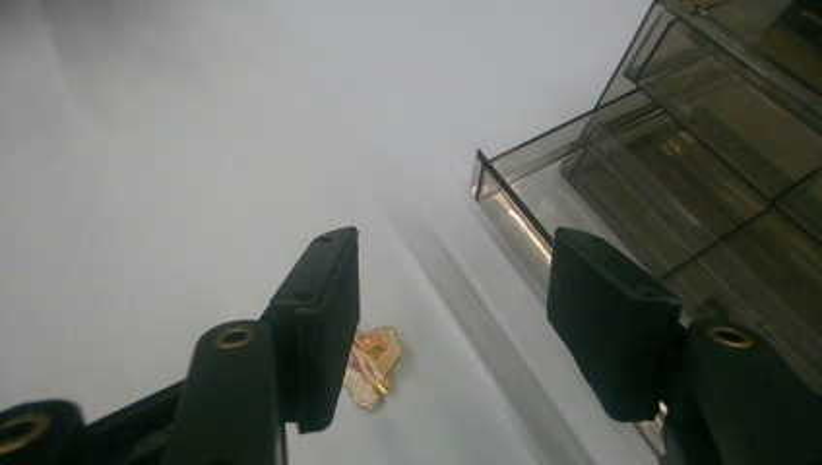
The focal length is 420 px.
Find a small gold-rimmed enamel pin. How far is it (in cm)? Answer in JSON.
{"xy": [375, 355], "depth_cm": 17.4}
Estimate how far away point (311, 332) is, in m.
0.068
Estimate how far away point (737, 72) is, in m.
0.148
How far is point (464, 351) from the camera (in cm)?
18.8
